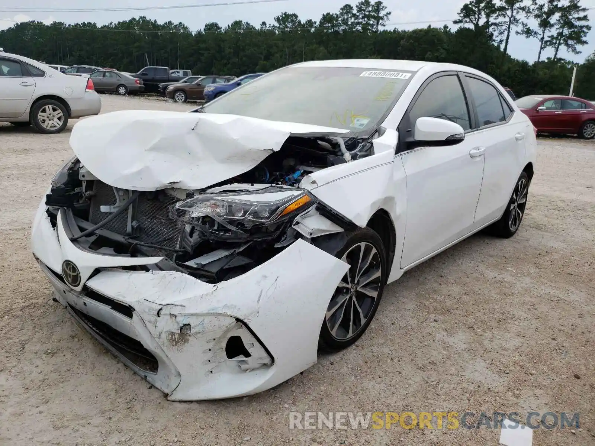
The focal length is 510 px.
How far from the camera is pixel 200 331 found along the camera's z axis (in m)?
2.25

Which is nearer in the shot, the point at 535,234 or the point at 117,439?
the point at 117,439

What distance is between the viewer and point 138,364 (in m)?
2.61

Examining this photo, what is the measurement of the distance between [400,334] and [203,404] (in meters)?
1.38

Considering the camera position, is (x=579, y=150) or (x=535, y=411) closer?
(x=535, y=411)

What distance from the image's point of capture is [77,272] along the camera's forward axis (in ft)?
8.32

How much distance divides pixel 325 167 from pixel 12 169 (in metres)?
6.02

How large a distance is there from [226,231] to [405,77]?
6.40 ft

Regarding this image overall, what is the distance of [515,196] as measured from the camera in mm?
5078

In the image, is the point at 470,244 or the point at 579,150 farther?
the point at 579,150

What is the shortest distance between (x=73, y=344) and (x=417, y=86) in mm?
2763

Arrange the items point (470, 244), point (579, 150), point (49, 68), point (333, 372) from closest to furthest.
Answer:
point (333, 372)
point (470, 244)
point (49, 68)
point (579, 150)

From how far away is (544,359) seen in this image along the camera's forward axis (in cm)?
308

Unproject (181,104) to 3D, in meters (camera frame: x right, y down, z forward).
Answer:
(-5.70, -5.82, 25.00)

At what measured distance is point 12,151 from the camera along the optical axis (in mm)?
8477

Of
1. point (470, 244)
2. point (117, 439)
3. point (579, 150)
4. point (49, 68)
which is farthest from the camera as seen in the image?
point (579, 150)

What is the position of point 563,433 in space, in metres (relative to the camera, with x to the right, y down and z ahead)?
(1.29, 1.02, 2.48)

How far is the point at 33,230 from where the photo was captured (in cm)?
304

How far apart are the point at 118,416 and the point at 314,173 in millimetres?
1500

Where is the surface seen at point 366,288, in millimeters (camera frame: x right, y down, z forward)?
(414, 392, 3047)

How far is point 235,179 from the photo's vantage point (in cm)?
285

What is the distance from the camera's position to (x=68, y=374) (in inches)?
105

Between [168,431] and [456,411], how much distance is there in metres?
1.41
